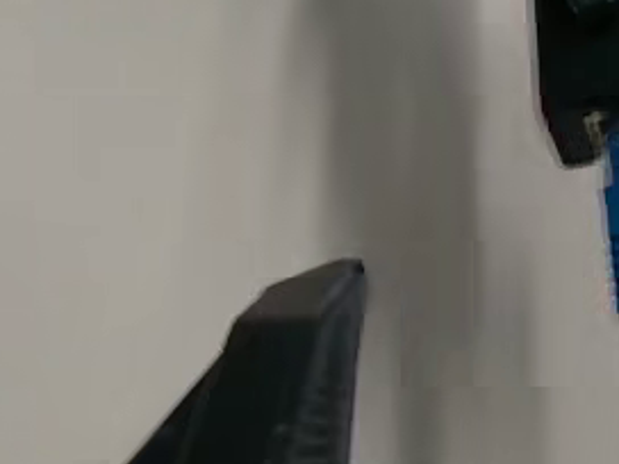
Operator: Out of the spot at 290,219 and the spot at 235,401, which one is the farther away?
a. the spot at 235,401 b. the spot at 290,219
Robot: b.
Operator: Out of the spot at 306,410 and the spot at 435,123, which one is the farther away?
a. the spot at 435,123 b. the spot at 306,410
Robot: a.
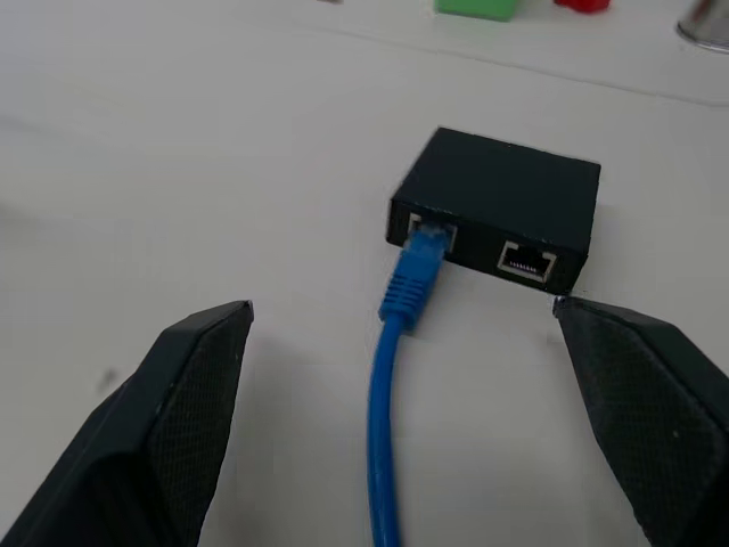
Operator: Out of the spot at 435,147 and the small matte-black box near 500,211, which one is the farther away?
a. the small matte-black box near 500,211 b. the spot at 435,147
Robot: b.
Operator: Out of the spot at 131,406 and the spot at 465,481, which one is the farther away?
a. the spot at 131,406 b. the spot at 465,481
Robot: b.
